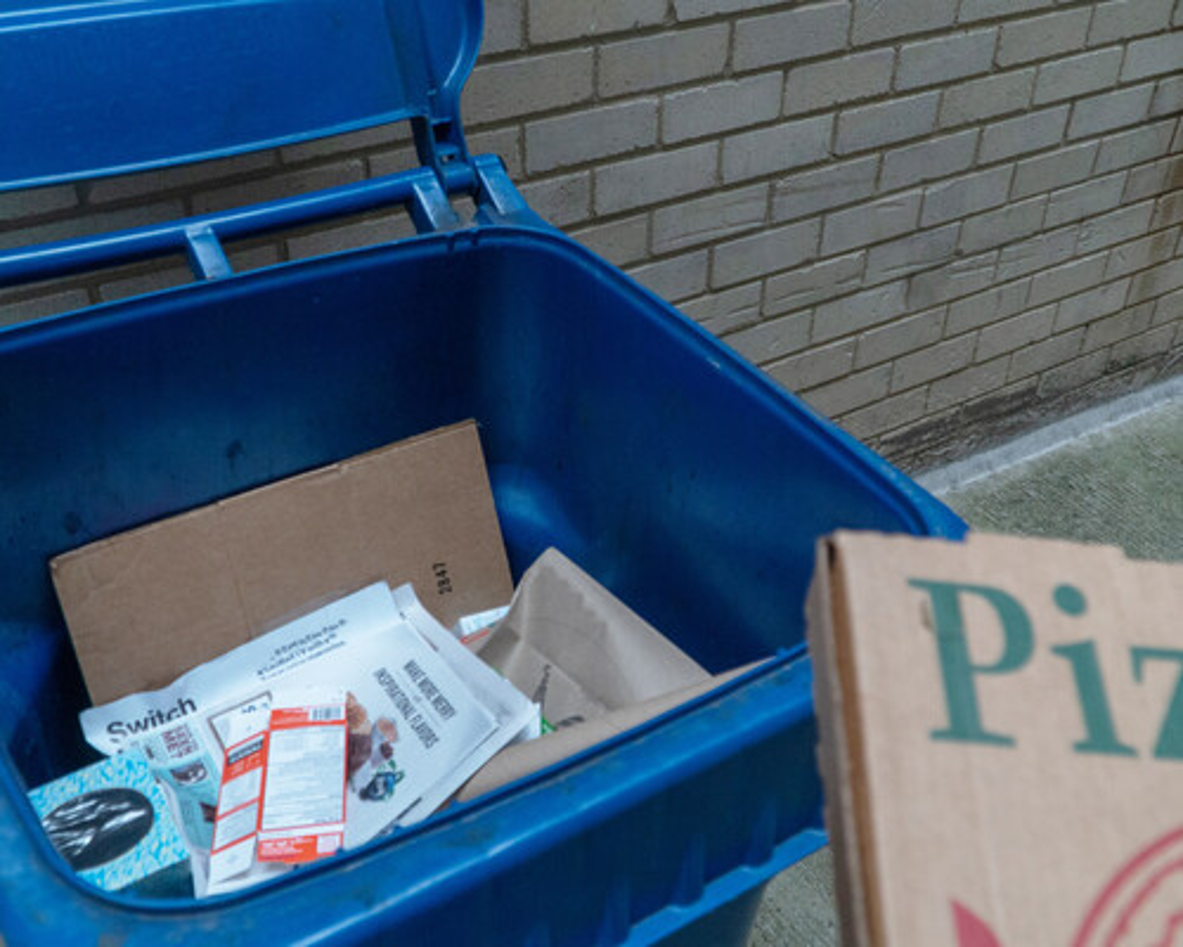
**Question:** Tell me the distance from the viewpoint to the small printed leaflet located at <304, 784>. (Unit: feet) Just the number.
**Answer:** 4.4

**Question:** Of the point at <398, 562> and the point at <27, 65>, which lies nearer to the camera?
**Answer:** point at <27, 65>

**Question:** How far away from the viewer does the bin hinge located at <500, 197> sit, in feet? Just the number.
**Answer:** 4.9

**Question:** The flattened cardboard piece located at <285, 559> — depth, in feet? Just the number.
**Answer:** 5.0

